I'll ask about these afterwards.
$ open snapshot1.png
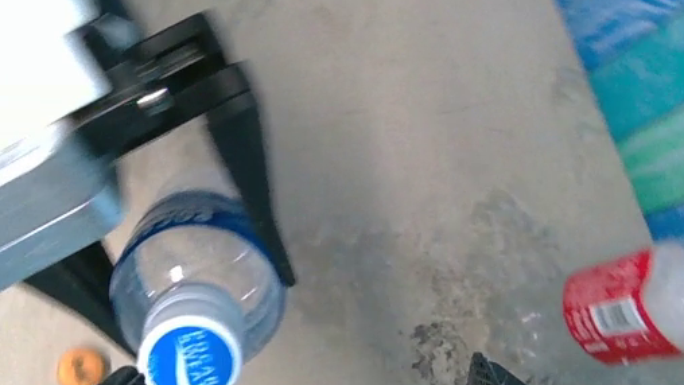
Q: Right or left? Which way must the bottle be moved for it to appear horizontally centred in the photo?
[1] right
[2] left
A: [1] right
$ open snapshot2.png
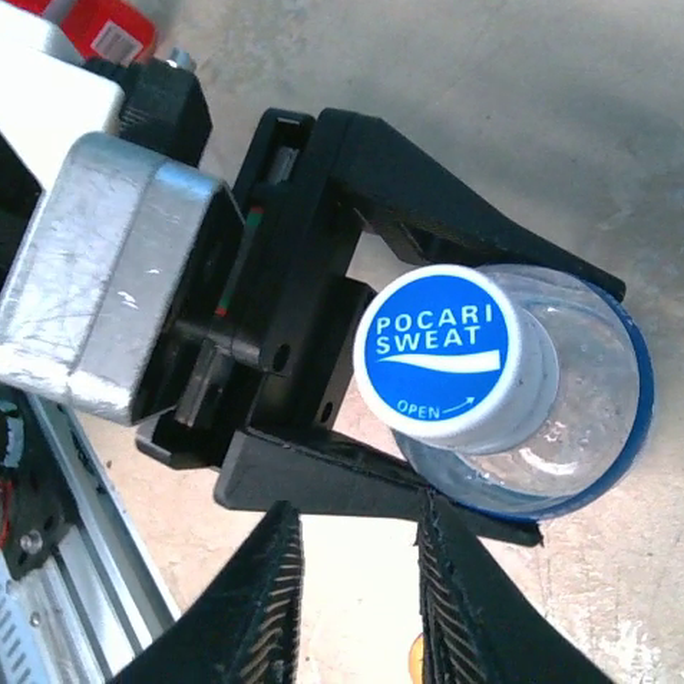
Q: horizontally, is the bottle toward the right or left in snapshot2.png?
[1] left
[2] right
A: [2] right
